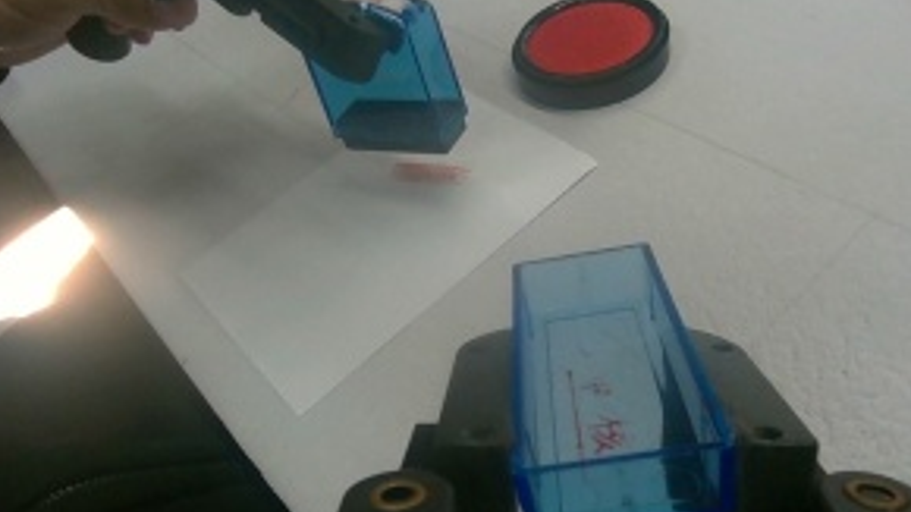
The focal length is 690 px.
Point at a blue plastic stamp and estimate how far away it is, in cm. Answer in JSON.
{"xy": [623, 435], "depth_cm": 8.2}
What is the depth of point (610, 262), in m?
0.132
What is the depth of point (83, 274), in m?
0.299
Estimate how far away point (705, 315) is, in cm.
21.8
